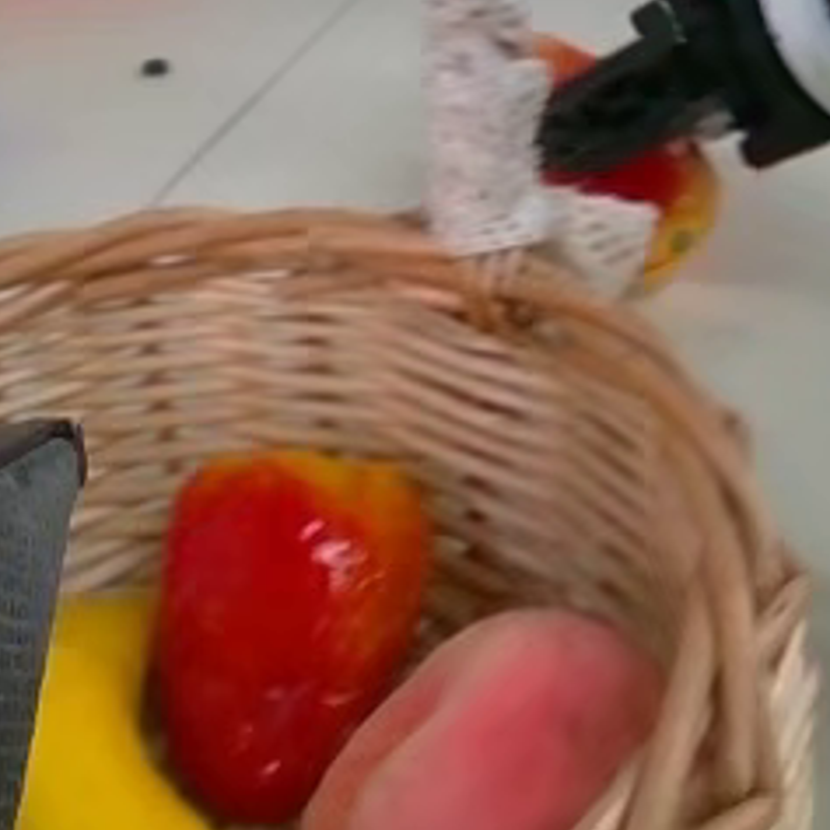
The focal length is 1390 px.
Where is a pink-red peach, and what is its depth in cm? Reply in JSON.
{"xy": [457, 789], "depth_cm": 20.1}
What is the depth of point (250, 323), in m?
0.280
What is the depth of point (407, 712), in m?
0.219
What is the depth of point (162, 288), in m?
0.276
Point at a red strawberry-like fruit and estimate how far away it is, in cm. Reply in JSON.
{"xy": [299, 551], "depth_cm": 25.4}
